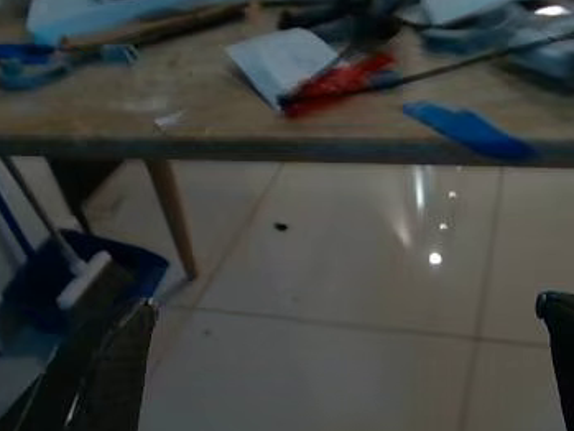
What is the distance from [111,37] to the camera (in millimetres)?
555

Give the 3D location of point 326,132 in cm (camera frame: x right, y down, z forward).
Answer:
(2.3, -4.7, 37.9)

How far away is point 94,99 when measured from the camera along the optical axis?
485 millimetres

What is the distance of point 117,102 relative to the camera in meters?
0.471

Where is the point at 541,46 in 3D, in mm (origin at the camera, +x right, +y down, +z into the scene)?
(145, -96, 376)

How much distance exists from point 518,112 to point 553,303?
27.5 cm

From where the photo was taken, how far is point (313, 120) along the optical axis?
39.1 cm

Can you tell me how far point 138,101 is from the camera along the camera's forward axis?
1.527 ft

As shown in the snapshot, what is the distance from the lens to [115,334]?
0.303 ft

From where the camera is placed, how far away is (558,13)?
399 millimetres

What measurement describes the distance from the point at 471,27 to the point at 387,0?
0.228ft

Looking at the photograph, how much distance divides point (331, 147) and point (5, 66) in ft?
1.041

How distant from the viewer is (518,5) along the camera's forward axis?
1.356ft

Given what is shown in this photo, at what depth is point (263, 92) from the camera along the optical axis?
0.419m

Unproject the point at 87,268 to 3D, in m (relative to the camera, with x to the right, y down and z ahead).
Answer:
(-0.380, 0.102, 1.285)

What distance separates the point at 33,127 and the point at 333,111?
0.705 feet
